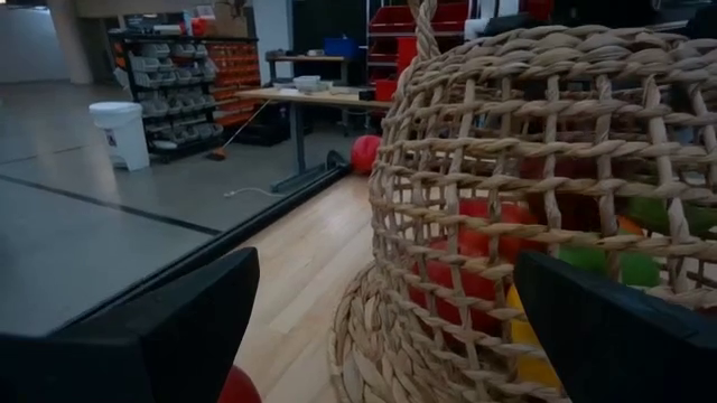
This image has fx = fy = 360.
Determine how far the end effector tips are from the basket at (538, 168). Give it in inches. 4.7 inches
